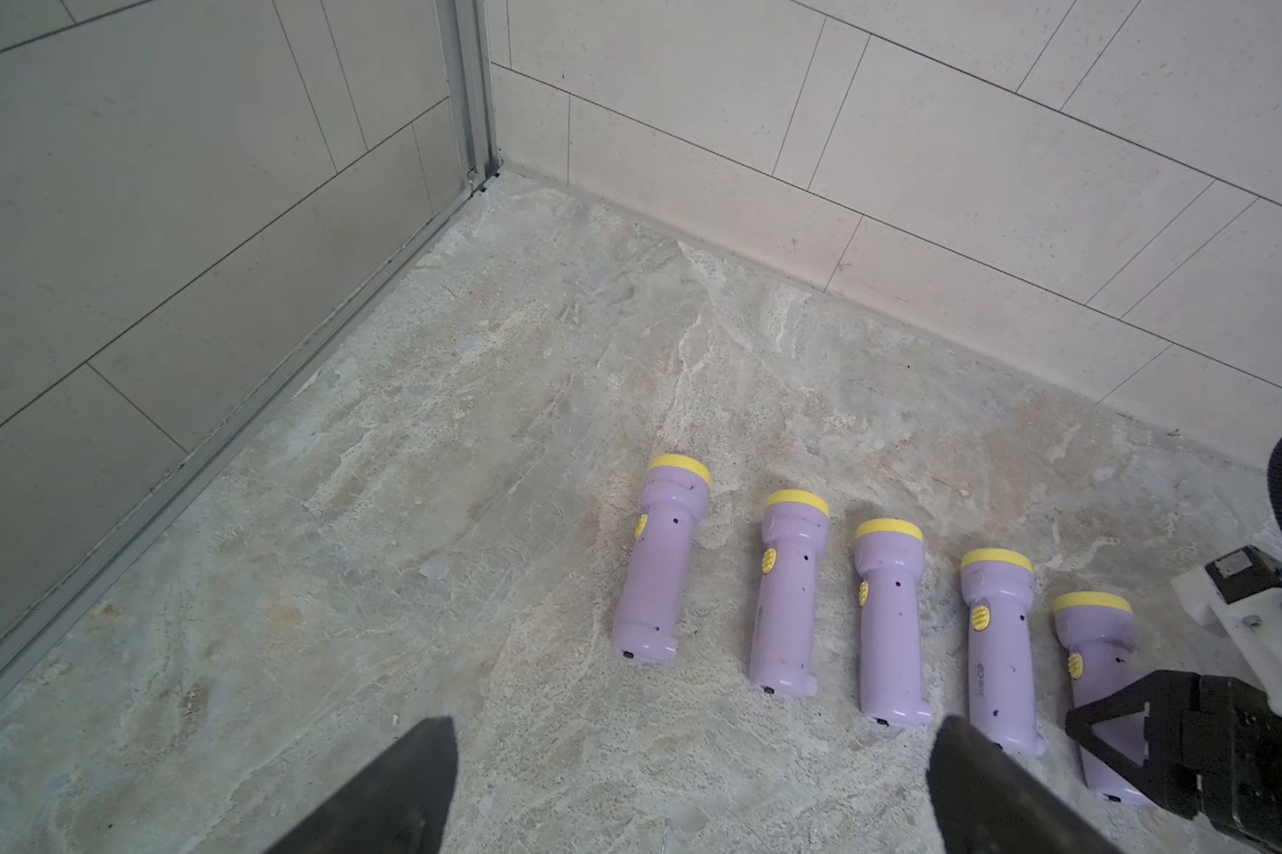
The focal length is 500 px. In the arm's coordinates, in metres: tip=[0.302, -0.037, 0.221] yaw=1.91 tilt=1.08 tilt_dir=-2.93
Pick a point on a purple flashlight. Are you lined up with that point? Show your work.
Purple flashlight: pixel (679, 480)
Where the gripper would land if it went straight down: (599, 787)
Error right in the image ≈ 0.031 m
Error up in the image ≈ 0.153 m
Image right, in the arm's axes = (cos(yaw), sin(yaw)) = (cos(1.91), sin(1.91)) = (-0.333, 0.943)
Image up, in the arm's axes = (-sin(yaw), cos(yaw)) = (-0.943, -0.333)
Move = error right × image right + error up × image up = 0.031 × (-0.333, 0.943) + 0.153 × (-0.943, -0.333) = (-0.155, -0.022) m
Goal = tip + move = (0.302, -0.037) + (-0.155, -0.022) = (0.147, -0.059) m
Length of the move = √((-0.155)² + (-0.022)²) = 0.157 m
Lined up (within 0.02 m)? 0.157 ≥ 0.02, so no
